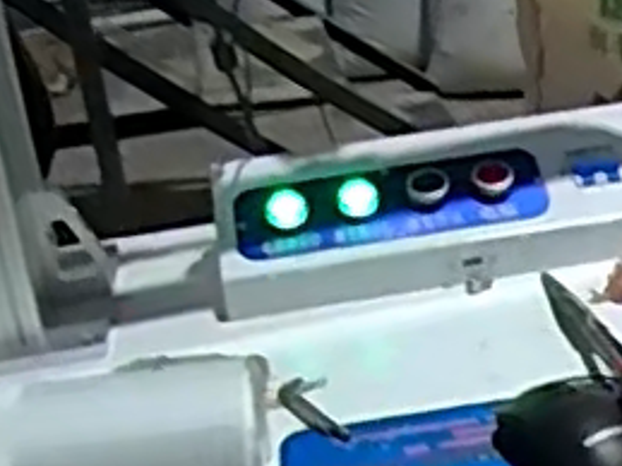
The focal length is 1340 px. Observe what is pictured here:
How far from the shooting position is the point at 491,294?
0.837m

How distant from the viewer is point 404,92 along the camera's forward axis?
7.559 feet

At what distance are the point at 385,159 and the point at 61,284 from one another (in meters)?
0.225

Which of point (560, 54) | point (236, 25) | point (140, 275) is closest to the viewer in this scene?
point (140, 275)

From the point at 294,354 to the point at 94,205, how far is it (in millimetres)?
996

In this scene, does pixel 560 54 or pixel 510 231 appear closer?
pixel 510 231

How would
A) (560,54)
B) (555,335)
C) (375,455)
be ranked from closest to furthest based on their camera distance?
1. (375,455)
2. (555,335)
3. (560,54)

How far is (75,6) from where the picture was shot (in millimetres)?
1694

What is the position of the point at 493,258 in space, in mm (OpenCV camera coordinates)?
(117, 16, 853)

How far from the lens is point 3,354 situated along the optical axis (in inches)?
32.59

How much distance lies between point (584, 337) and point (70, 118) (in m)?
1.076

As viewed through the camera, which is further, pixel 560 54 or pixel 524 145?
pixel 560 54

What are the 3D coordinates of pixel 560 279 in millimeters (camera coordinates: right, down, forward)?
(158, 30, 839)

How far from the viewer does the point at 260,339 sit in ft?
2.700

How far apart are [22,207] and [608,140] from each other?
38.8 centimetres

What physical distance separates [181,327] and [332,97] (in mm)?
1340

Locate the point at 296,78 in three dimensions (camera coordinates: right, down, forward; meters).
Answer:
(-0.022, -0.242, 2.098)

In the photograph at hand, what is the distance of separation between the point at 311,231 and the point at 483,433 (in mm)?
207

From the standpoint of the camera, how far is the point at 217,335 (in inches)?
32.58

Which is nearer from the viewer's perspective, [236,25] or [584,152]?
[584,152]

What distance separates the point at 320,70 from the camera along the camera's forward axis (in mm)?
2067

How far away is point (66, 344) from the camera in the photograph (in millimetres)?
827

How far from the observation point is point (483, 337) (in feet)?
2.636
